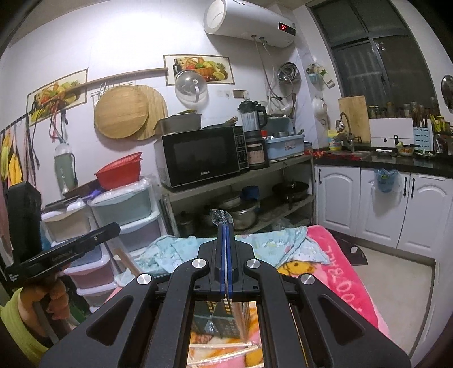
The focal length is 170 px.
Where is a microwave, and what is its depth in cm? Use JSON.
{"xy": [192, 157], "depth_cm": 84.7}
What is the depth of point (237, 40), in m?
1.25
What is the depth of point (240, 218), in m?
1.04
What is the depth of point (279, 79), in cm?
146.1
